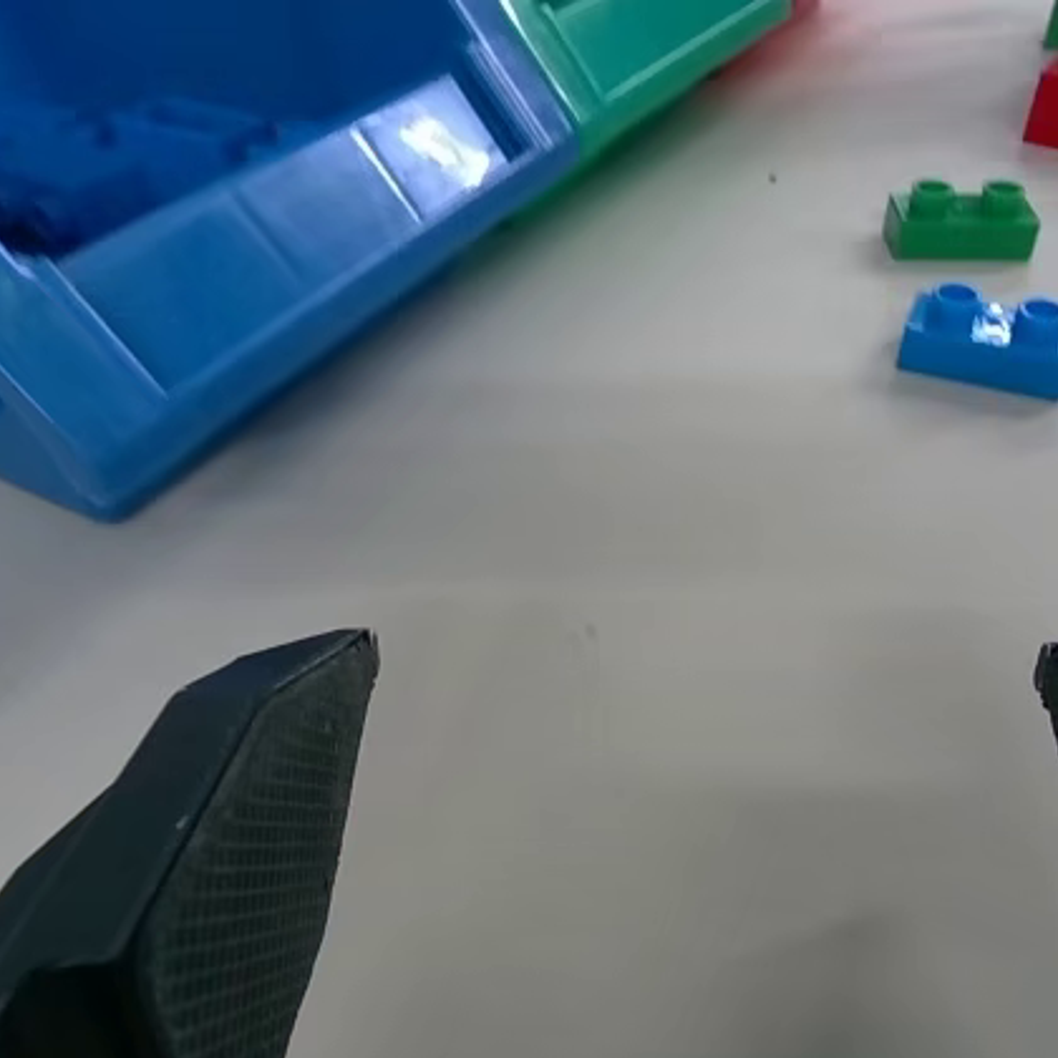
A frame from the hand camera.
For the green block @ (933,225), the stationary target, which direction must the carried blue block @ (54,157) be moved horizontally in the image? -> Right.
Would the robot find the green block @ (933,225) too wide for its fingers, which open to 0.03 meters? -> Nope.
